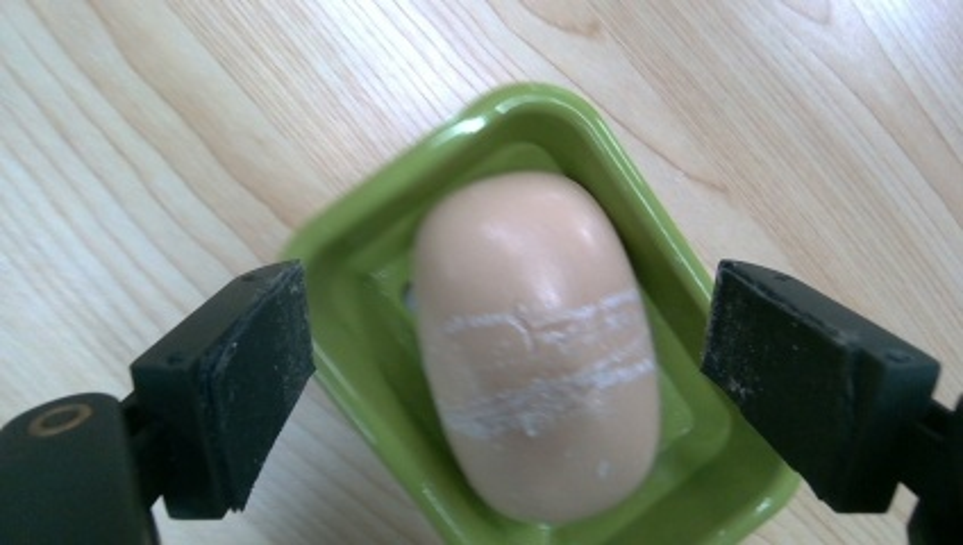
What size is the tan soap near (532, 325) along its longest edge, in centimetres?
7.9
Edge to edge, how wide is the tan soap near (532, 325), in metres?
0.050
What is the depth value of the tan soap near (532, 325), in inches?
3.8
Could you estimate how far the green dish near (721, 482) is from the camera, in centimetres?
14.3
